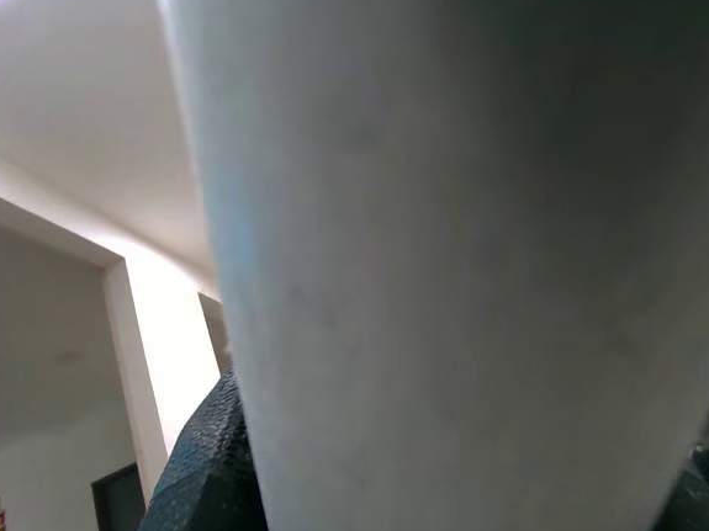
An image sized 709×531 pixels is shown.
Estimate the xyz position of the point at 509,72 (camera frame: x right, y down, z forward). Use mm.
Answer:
(21, -27, 69)

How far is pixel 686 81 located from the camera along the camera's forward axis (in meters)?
0.07

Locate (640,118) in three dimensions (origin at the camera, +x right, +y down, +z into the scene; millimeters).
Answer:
(40, -21, 70)

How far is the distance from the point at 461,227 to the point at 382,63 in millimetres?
26

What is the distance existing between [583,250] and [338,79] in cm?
4.4

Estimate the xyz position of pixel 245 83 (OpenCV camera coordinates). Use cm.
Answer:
(-1.7, -2.9, 7.9)

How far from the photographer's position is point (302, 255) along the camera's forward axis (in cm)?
8.0

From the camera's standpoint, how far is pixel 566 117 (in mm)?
70

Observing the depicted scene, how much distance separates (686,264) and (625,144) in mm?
22

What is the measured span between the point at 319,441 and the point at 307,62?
5.9 centimetres

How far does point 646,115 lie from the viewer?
0.230ft

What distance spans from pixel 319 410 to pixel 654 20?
0.07m

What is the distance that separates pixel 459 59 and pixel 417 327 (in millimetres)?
39

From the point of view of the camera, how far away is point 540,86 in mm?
69

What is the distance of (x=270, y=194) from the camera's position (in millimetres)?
80

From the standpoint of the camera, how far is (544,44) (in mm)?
68

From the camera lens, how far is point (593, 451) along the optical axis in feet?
0.27

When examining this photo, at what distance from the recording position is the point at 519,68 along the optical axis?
0.07 meters
